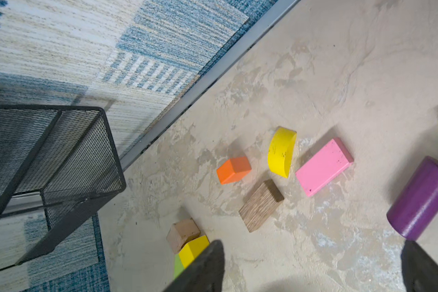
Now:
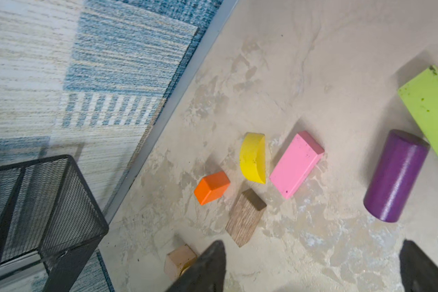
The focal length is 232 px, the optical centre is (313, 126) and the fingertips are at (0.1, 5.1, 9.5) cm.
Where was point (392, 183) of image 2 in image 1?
[421, 205]
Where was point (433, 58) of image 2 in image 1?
out of view
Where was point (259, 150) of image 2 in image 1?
[290, 145]
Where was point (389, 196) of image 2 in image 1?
[415, 215]
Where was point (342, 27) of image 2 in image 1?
[395, 52]
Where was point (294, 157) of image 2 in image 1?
[324, 160]
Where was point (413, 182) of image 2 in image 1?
out of view
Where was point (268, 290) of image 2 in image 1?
[268, 279]
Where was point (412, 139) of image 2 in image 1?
out of view
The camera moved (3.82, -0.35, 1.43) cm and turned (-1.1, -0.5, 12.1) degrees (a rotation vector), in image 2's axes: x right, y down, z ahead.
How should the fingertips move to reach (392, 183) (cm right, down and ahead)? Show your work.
In image 1: (421, 205)
Lens distortion: small
With the camera's turn undone = (421, 205) rotated by (1.1, 0.5, -12.1) degrees = (437, 176)
Disparity in x = 437 - 392 = 45 px
Pixels from centre = 437 - 313 = 124 px
Depth = (focal length × move right - pixels from centre × move ahead) / disparity = (232 × 3.82 - 124 × 1.43) / 45 = (886.24 - 177.32) / 45 = 708.92 / 45 = 15.8 cm
Right of the camera ≈ 5.4 cm
Down from the camera ≈ 3.6 cm
Offset = (right, down, depth) - fingertips = (5.4, 3.6, 15.8) - (0.1, 5.1, 9.5) = (5.3, -1.5, 6.3) cm
Would the fingertips close on that exact spot? no
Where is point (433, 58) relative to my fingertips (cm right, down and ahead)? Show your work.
In image 1: out of view, so can't triangulate
Depth by eye ≈ 17.1 cm
Right of the camera ≈ 8.9 cm
Down from the camera ≈ -4.7 cm
Offset = (right, down, depth) - fingertips = (8.9, -4.7, 17.1) - (0.1, 5.1, 9.5) = (8.8, -9.8, 7.6) cm
Would the fingertips close on that exact spot? no
